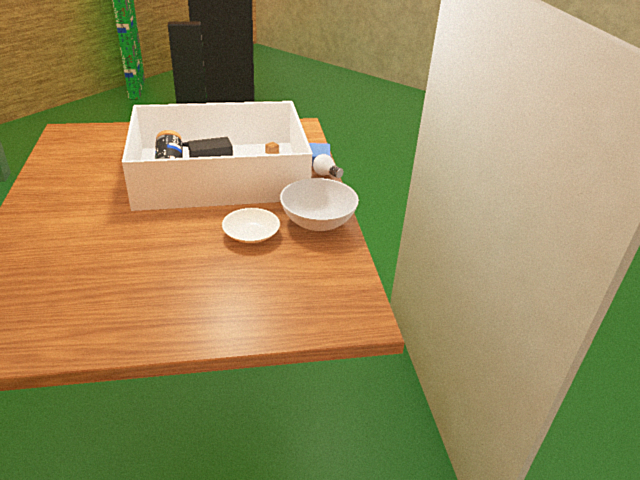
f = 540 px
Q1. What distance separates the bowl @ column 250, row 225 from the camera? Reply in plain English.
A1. Somewhere near 1.161 metres.

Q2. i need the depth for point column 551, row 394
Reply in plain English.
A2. It's about 1.083 metres away.

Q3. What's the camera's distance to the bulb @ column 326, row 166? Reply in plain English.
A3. Approximately 1.324 metres.

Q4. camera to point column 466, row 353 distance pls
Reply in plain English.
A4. Depth: 1.476 metres.

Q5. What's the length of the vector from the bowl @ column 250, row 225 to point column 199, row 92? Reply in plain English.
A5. Estimated: 1.531 metres.

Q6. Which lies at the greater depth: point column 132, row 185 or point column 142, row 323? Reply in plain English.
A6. Point column 132, row 185 lies farther out.

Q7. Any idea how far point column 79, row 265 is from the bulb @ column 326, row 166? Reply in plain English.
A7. Looks like 0.602 metres.

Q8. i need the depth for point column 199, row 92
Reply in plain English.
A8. Close to 2.489 metres.

